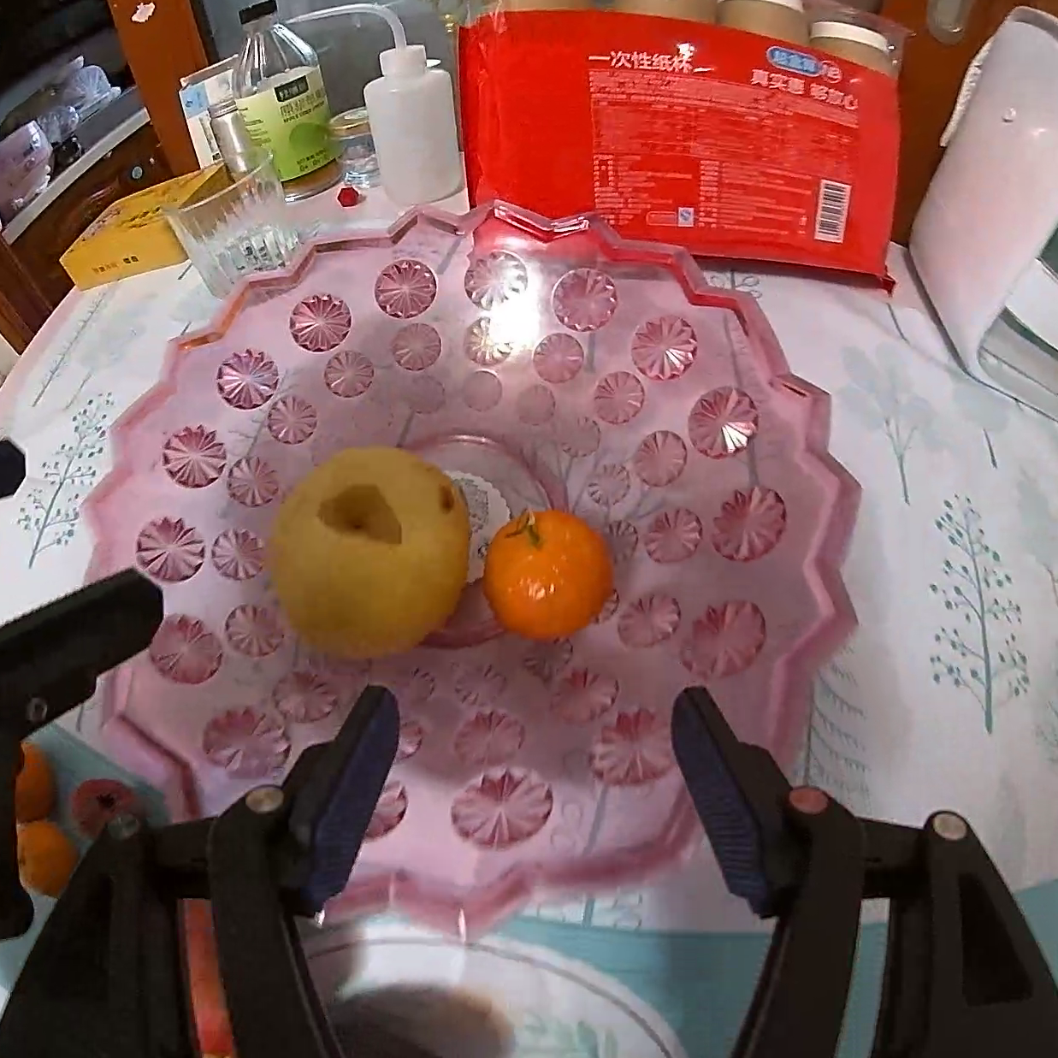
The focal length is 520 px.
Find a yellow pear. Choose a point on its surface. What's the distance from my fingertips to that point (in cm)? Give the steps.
Where the fingertips would meet: at (539, 701), depth ≈ 12.9 cm
Yellow pear: at (371, 560), depth ≈ 15.5 cm
Ahead = object depth - fingertip depth = 15.5 - 12.9 = 2.6 cm
Right of the fingertips ≈ -5.1 cm
Down from the fingertips ≈ -3.6 cm
Total distance = √(ahead² + right² + down²) = √(2.6² + (-5.1)² + (-3.6)²) = 6.8 cm
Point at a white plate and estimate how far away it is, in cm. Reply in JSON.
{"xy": [499, 996], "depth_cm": 14.6}
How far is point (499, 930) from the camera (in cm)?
15.7
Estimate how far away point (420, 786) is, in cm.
14.3
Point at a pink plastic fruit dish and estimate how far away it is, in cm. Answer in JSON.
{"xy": [747, 415], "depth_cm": 18.0}
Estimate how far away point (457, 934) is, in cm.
10.0
